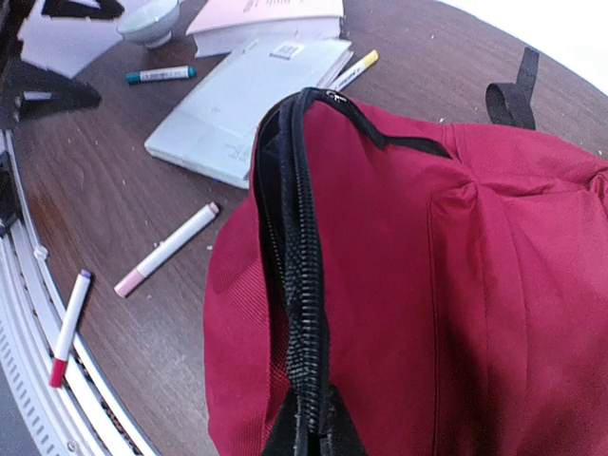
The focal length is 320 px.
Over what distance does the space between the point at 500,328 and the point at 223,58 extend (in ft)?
1.465

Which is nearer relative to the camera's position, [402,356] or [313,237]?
[313,237]

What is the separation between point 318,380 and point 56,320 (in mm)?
319

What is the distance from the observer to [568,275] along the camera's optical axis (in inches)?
7.87

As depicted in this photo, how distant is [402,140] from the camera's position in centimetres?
24.7

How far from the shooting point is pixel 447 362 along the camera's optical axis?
0.634 ft

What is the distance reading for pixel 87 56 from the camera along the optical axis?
477 mm

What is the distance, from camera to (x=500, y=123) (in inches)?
11.35

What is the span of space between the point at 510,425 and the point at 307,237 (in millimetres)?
184

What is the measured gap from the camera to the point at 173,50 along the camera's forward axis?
16.91 inches

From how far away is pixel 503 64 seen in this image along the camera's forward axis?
1.167 ft

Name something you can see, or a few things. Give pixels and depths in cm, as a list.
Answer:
- student bag (456, 286): 20.6 cm

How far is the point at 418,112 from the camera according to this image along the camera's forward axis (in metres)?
0.320

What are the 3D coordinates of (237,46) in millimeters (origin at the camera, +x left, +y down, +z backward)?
(101, -253, -398)

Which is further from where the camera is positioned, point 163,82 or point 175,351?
point 163,82

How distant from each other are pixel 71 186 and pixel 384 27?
0.482 meters

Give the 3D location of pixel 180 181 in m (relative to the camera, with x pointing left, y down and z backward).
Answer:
(0.130, -0.044, -0.307)

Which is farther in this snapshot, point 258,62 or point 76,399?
point 258,62
